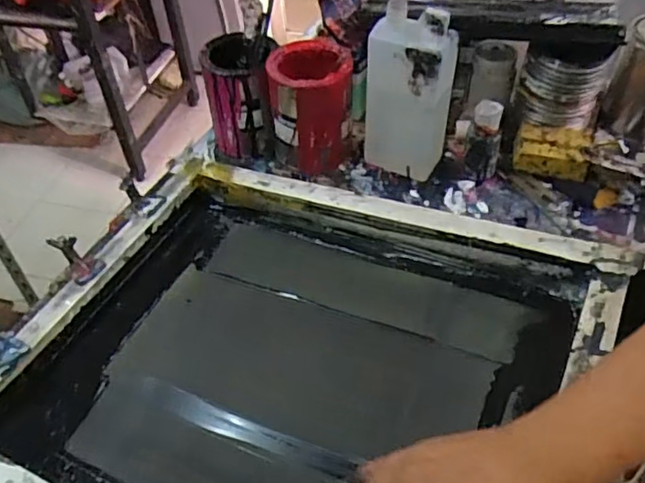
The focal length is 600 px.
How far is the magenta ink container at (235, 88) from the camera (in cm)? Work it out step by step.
Edges: (222, 34), (247, 161)
True span ~ 18.5 cm
Apparent span = sqrt((247 - 222)**2 + (161 - 34)**2) = 129 px
Distance = focal length * true span / apparent span = 600 * 18.5 / 129 = 86.0 cm
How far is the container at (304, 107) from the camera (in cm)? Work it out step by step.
Edges: (305, 39), (325, 173)
True span ~ 18.3 cm
Apparent span = sqrt((325 - 305)**2 + (173 - 39)**2) = 135 px
Distance = focal length * true span / apparent span = 600 * 18.3 / 135 = 81.3 cm
